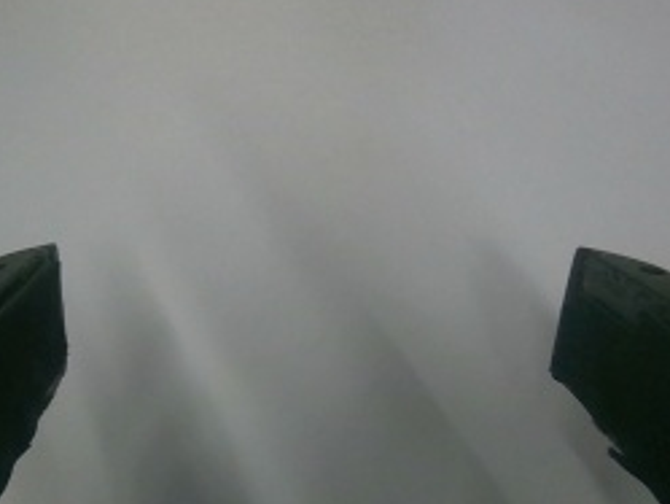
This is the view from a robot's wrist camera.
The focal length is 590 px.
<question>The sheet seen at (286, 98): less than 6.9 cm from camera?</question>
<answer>No</answer>
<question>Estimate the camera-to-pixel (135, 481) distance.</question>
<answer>Approx. 11.2 cm</answer>
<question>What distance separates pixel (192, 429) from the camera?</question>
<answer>Approx. 11.9 cm</answer>
